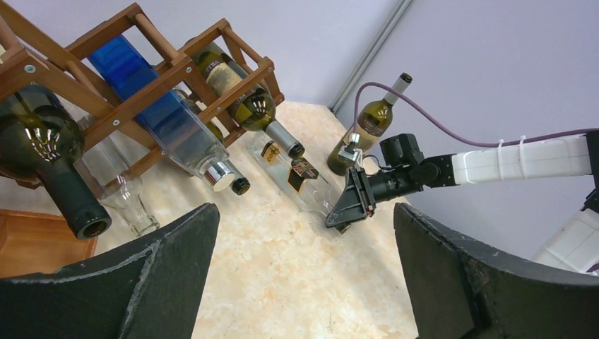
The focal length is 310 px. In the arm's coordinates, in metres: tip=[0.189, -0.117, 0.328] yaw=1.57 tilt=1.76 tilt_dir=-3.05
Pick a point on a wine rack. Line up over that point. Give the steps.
Wine rack: at (27, 67)
Where the gripper would land: below the picture
Error right in the picture: about -0.213 m
Error up in the picture: about 0.143 m
Picture right, in the arm's axes = (cos(yaw), sin(yaw)) = (cos(1.57), sin(1.57)) = (0.001, 1.000)
Picture up, in the arm's axes = (-sin(yaw), cos(yaw)) = (-1.000, 0.001)
Move = error right * picture right + error up * picture up = -0.213 * (0.001, 1.000) + 0.143 * (-1.000, 0.001) = (-0.143, -0.213) m
Target = tip + move = (0.189, -0.117) + (-0.143, -0.213) = (0.046, -0.330) m
Length of the move = sqrt((-0.143)^2 + (-0.213)^2) = 0.257 m
Lined up before the move (within 0.02 m)? 0.257 >= 0.02, so no
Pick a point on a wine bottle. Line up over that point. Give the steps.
Wine bottle: at (252, 109)
Where the gripper would land: below the picture
Error right in the picture: about -0.021 m
Error up in the picture: about 0.357 m
Picture right, in the arm's axes = (cos(yaw), sin(yaw)) = (cos(1.57), sin(1.57)) = (0.001, 1.000)
Picture up, in the arm's axes = (-sin(yaw), cos(yaw)) = (-1.000, 0.001)
Move = error right * picture right + error up * picture up = -0.021 * (0.001, 1.000) + 0.357 * (-1.000, 0.001) = (-0.357, -0.021) m
Target = tip + move = (0.189, -0.117) + (-0.357, -0.021) = (-0.168, -0.138) m
Length of the move = sqrt((-0.357)^2 + (-0.021)^2) = 0.358 m
Lined up before the move (within 0.02 m)? 0.358 >= 0.02, so no
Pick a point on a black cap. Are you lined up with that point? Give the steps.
Black cap: at (240, 186)
Where the gripper would land: below the picture
Error right in the picture: about 0.004 m
Error up in the picture: about 0.254 m
Picture right, in the arm's axes = (cos(yaw), sin(yaw)) = (cos(1.57), sin(1.57)) = (0.001, 1.000)
Picture up, in the arm's axes = (-sin(yaw), cos(yaw)) = (-1.000, 0.001)
Move = error right * picture right + error up * picture up = 0.004 * (0.001, 1.000) + 0.254 * (-1.000, 0.001) = (-0.254, 0.004) m
Target = tip + move = (0.189, -0.117) + (-0.254, 0.004) = (-0.065, -0.113) m
Length of the move = sqrt((-0.254)^2 + 0.004^2) = 0.254 m
Lined up (within 0.02 m)? 0.254 >= 0.02, so no
